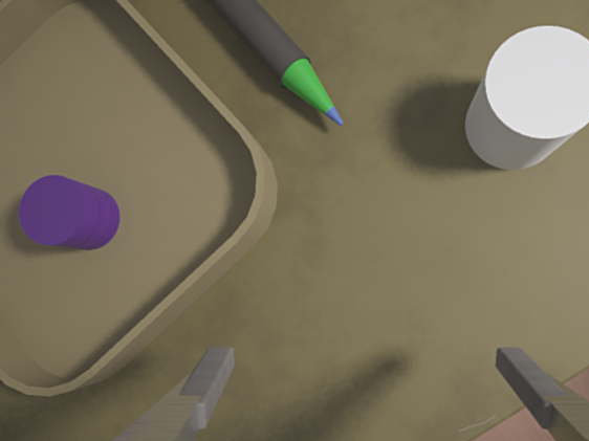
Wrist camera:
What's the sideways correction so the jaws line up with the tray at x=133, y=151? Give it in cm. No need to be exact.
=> left by 11
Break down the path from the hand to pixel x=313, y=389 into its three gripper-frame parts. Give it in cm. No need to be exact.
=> left by 2; down by 4; forward by 5
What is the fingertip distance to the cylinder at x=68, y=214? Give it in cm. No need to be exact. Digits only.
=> 15
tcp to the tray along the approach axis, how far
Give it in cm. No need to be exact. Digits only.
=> 9
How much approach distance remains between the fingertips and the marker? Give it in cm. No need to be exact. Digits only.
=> 8
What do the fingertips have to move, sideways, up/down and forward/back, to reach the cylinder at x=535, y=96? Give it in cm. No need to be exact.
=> right by 6; up by 9; forward by 3
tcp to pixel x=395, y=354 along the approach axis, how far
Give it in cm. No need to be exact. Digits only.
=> 5
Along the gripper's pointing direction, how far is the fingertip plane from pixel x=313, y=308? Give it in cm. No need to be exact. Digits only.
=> 6
